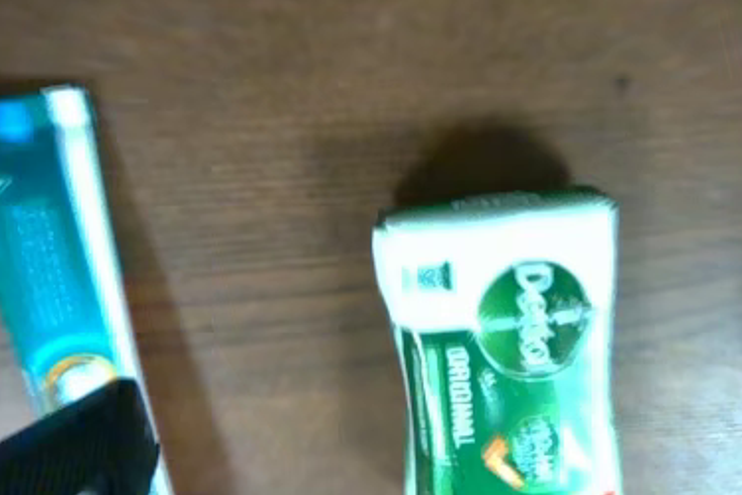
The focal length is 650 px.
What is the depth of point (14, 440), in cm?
7.3
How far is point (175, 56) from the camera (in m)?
0.15
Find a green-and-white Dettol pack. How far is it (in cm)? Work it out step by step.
Location: (497, 260)
Edge pixels: (405, 371), (608, 358)
Apparent size = √((608 - 405)² + (371 - 358)²) = 203 px
Physical size ≈ 4.8 cm
Depth = focal length × physical size / apparent size = 650 × 4.8 / 203 = 15.4 cm
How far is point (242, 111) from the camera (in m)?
0.16
